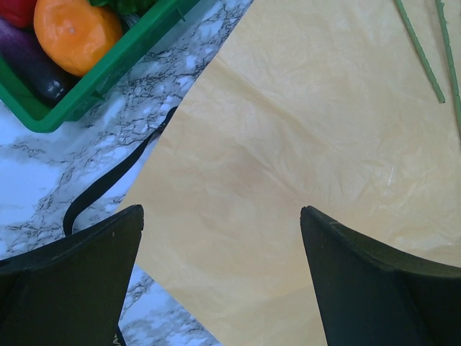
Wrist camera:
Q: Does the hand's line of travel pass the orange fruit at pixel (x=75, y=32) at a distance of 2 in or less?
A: No
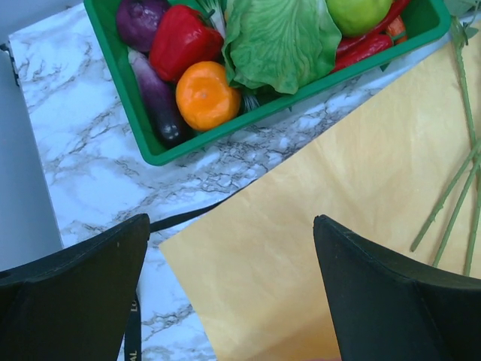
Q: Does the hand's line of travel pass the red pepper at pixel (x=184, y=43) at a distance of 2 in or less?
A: No
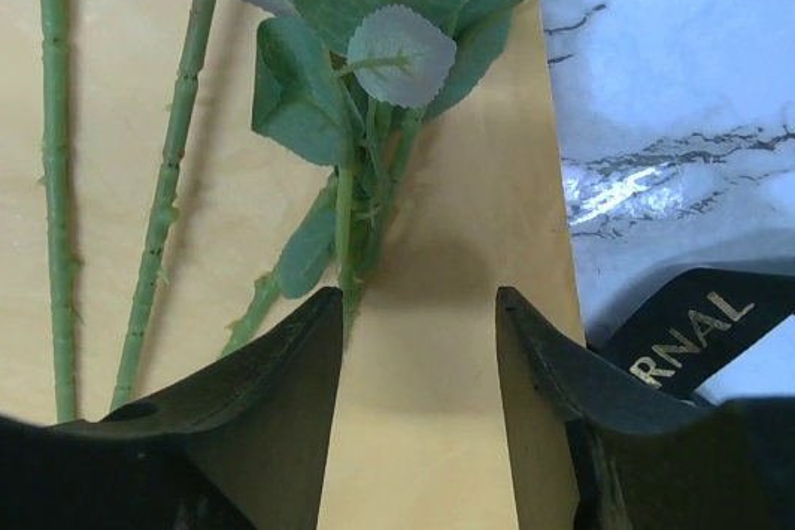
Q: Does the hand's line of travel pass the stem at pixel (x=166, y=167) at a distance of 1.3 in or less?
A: No
